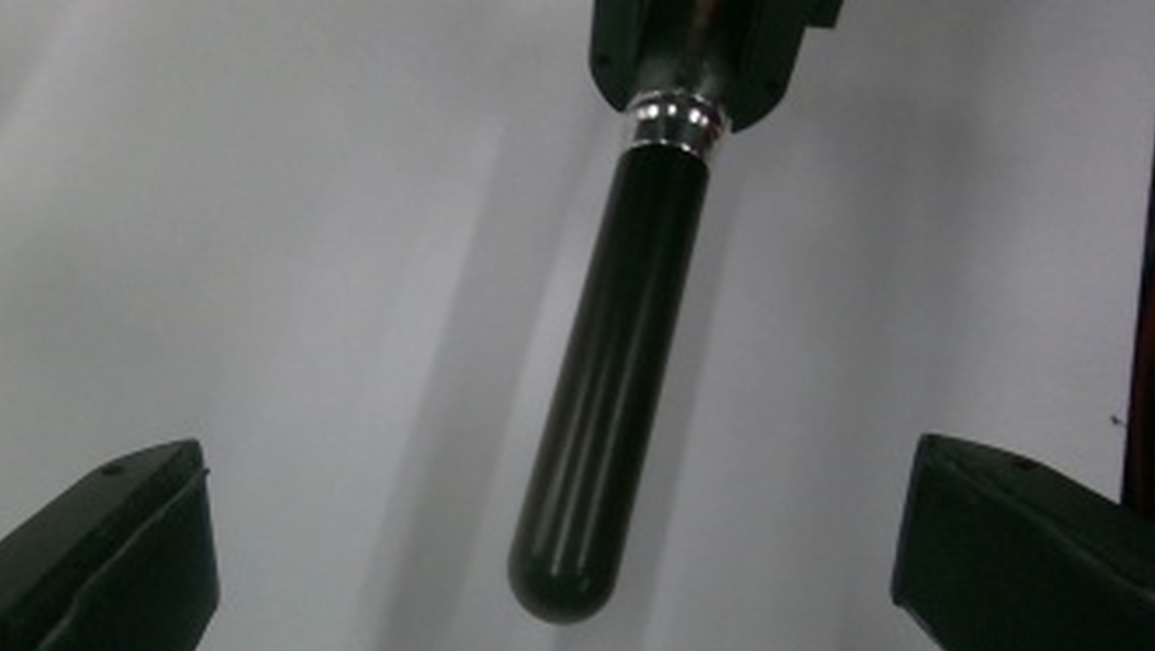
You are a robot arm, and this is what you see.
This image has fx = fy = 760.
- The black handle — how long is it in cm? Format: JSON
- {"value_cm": 7.9}
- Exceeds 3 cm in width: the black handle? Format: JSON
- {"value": false}
